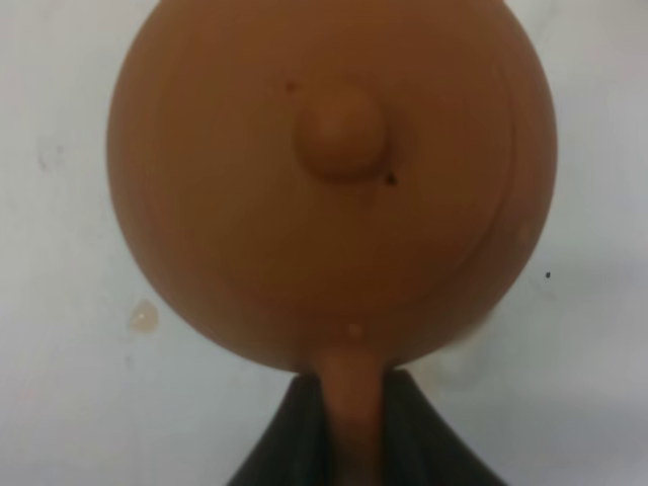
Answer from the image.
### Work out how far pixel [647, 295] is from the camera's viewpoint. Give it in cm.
27.2 cm

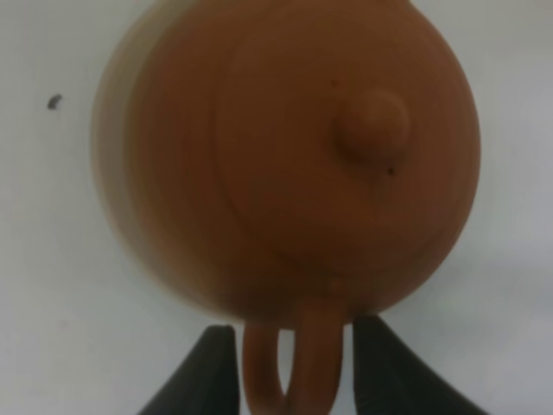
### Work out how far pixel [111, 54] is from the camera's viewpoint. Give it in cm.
15.1 cm

